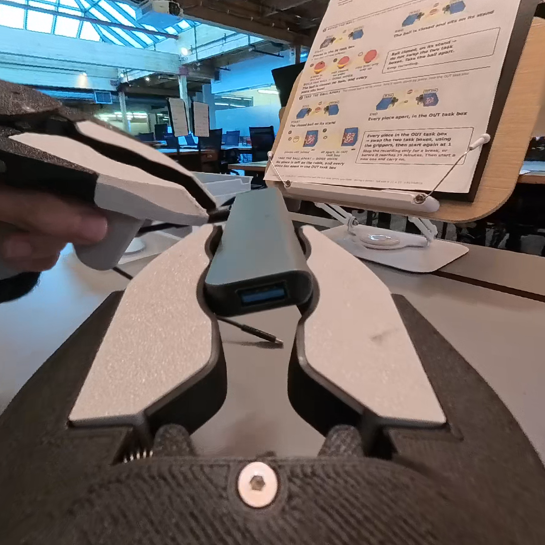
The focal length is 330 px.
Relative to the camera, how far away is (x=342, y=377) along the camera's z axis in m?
0.073

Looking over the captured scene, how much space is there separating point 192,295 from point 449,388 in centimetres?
6.4

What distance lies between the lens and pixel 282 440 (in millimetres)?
206

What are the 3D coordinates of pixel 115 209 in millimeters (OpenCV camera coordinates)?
(-74, -30, 152)

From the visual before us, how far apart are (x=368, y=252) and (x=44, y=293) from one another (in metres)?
0.437

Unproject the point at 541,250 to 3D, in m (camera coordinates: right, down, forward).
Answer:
(1.392, -0.127, 1.803)

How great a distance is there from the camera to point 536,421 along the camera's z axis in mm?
222

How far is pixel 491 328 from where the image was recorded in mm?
322

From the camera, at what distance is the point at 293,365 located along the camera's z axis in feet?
0.270

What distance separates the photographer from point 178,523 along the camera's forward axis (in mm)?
48

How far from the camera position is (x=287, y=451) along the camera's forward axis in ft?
0.653

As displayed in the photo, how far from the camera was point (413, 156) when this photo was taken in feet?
1.313

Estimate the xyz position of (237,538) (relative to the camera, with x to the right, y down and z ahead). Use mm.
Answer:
(-5, 35, 47)

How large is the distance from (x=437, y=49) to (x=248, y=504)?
0.519 metres

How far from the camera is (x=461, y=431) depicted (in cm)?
6.5

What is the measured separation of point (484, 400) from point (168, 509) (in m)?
0.061
